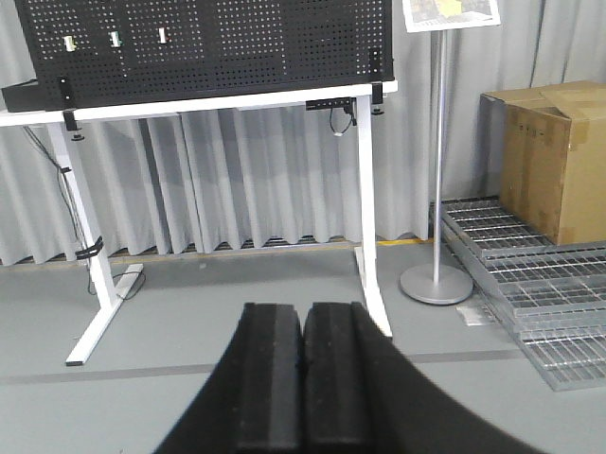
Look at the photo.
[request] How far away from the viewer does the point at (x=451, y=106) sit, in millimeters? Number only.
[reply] 2131
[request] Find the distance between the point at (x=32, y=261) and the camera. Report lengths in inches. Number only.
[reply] 93.0
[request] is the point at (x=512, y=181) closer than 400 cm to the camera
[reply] yep
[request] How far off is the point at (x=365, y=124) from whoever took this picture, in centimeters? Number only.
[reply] 159.3
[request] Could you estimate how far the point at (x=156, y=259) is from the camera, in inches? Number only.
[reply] 90.2
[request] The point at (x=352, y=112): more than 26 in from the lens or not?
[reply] yep
